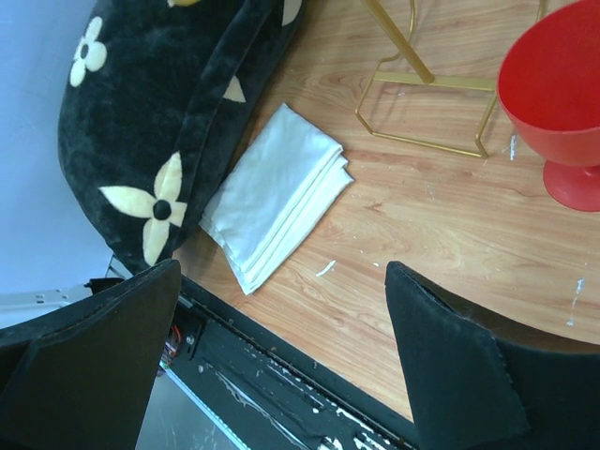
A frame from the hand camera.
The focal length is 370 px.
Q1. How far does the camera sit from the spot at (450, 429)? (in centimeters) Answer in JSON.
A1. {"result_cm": 8.9}

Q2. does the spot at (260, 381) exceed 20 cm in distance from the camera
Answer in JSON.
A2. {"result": true}

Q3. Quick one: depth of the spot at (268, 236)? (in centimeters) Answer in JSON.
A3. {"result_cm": 52.0}

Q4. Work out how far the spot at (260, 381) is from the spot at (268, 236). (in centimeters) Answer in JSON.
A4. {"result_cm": 19.8}

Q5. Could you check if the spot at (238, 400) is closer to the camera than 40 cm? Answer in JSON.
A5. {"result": false}

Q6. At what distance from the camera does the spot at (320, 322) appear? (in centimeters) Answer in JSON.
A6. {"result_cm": 45.8}

